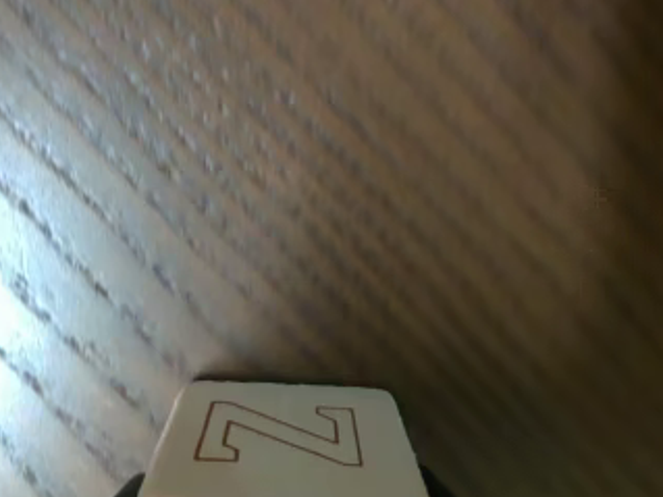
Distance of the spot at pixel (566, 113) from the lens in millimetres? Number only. 93
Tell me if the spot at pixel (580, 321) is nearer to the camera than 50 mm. no
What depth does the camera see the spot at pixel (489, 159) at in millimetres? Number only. 93
